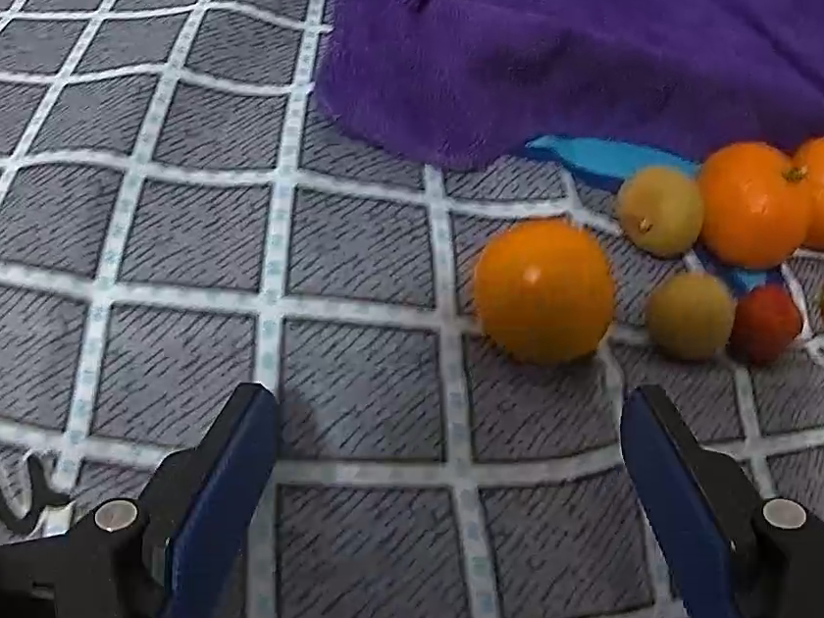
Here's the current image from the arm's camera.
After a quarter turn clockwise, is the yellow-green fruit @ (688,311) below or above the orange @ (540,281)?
below
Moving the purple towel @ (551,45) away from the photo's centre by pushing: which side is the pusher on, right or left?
left
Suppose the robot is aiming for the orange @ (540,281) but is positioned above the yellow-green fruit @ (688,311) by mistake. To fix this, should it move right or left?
left
